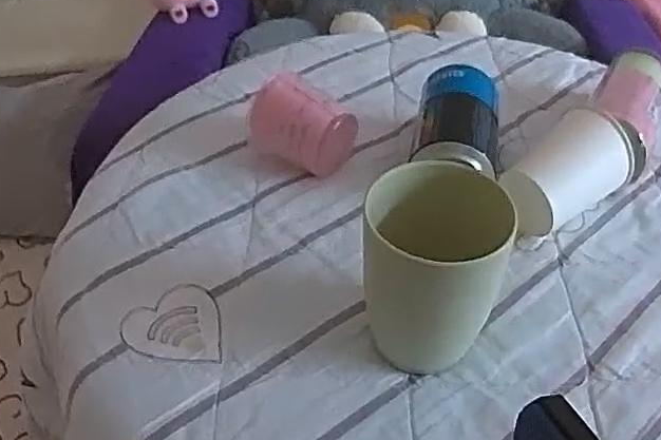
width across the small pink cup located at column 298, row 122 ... 5.9 cm.
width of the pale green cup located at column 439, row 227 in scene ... 7.1 cm.
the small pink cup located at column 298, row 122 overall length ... 8.5 cm.
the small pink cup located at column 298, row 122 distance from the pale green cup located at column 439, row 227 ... 16.4 cm.
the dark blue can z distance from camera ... 46.0 cm.
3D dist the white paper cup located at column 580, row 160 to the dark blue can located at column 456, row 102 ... 10.3 cm.
